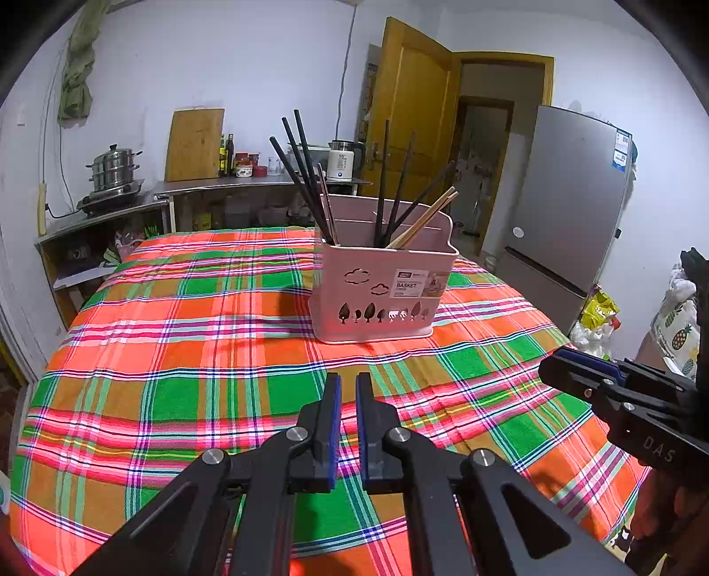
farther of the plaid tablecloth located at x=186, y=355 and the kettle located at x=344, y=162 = kettle
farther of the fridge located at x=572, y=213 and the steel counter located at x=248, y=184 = steel counter
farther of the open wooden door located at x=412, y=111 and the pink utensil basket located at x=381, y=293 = open wooden door
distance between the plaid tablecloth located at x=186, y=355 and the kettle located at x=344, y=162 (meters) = 1.399
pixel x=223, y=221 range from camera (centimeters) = 143.1
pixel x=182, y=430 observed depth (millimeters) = 171
